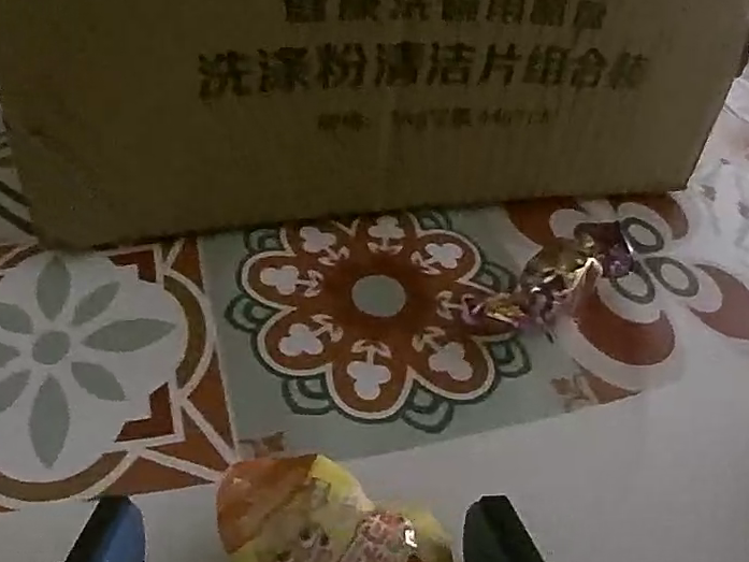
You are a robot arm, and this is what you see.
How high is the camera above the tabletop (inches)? The camera is at 5.1 in.
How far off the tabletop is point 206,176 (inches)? Its height is 1.0 in.
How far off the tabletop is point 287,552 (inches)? It's 0.6 in up.
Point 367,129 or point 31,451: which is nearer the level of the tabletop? Point 31,451 is lower.
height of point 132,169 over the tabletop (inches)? It's 1.2 in up.
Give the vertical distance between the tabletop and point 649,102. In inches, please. It's 1.7 in up.
